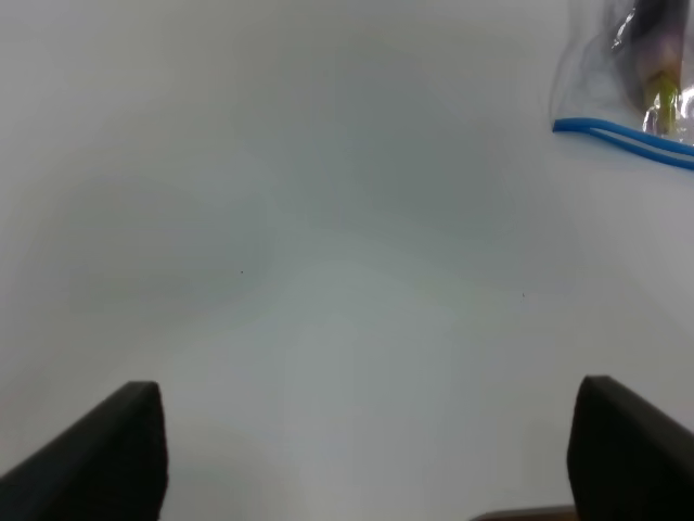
- Guess how far pixel <45, 102> is from the lens. [m]
- Looks like 0.507 meters.
- So which is further, pixel <420, 297> or pixel <193, 99>?
- The more distant is pixel <193, 99>.
- what is distance of pixel <111, 43> to the camera
[m]
- Roughly 0.552 meters from the viewpoint.
- Let me know whether pixel <638, 219> is farther from the camera than 0.3 meters.
- yes
- Check which of pixel <227, 306> and pixel <354, 138> is farther from the camera.
- Pixel <354, 138> is farther.
- I want to know how far pixel <638, 219> is from pixel <193, 99>. [m]
- roughly 0.335 meters
